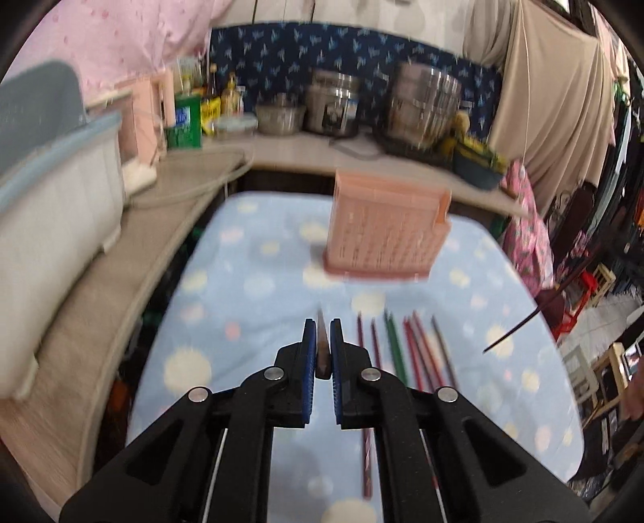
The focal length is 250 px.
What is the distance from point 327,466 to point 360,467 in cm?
3.4

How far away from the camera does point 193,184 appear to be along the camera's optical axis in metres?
0.43

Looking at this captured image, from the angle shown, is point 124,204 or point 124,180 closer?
point 124,204

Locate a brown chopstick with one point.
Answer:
(322,346)

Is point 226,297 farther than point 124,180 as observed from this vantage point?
No

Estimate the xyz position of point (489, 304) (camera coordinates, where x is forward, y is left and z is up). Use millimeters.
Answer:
(375, -304, -80)

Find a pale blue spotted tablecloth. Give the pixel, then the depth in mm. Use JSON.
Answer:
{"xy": [258, 282], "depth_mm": 357}

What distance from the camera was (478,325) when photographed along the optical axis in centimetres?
33.9

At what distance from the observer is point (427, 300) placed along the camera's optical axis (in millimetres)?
370

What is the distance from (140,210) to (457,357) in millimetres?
569

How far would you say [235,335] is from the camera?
11.30 inches

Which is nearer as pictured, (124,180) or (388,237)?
(388,237)

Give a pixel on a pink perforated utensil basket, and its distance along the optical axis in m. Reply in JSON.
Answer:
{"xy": [387, 233], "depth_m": 0.335}

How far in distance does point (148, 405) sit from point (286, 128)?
886 millimetres

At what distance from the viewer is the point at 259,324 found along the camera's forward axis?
0.999 feet

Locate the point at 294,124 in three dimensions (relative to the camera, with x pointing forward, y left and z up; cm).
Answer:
(81.0, 10.4, 50.0)

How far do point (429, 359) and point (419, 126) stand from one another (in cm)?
77.5

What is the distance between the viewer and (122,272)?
0.25m

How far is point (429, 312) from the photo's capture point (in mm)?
352

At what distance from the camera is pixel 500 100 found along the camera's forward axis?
78.5 centimetres
